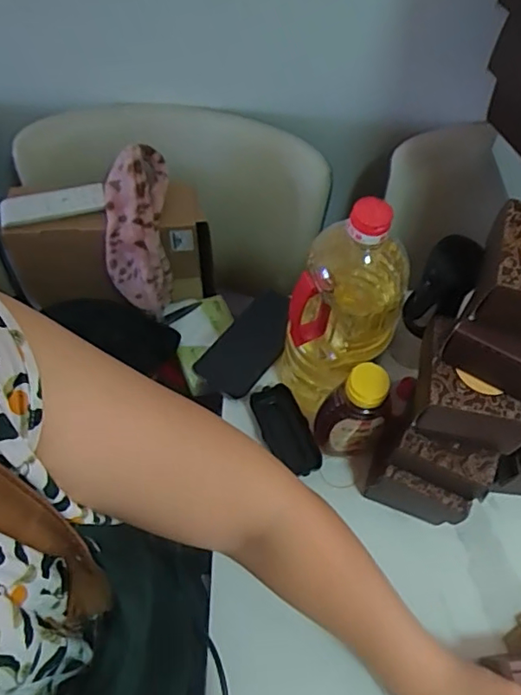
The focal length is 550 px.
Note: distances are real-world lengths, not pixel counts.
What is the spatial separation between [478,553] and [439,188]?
0.53m

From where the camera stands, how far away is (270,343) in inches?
26.64

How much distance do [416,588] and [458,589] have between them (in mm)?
43

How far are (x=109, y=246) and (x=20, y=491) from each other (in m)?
0.52

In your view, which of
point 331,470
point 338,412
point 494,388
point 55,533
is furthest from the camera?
point 331,470

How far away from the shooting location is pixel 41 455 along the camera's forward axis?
0.28m

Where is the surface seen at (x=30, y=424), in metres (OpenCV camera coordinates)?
(-0.111, 0.037, 0.269)

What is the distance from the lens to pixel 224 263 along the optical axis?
3.120 feet

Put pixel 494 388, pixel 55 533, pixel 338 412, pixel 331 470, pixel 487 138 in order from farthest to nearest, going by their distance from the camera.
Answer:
pixel 487 138 → pixel 331 470 → pixel 338 412 → pixel 494 388 → pixel 55 533

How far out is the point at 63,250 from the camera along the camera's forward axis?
759 millimetres

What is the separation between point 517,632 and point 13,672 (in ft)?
1.60

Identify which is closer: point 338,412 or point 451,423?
point 451,423

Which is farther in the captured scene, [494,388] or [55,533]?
[494,388]

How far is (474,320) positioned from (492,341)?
2.3 cm

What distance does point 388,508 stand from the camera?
24.03 inches

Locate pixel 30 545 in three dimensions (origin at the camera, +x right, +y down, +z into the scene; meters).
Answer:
(-0.114, 0.098, 0.275)

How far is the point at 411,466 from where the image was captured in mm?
535

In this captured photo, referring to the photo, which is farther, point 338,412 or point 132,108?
point 132,108

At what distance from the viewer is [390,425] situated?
24.23 inches

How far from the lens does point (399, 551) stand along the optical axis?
1.945 feet

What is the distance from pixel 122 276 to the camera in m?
0.77

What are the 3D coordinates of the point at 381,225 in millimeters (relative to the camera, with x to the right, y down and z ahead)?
(96, -97, 443)

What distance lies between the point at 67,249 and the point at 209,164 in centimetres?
25.1
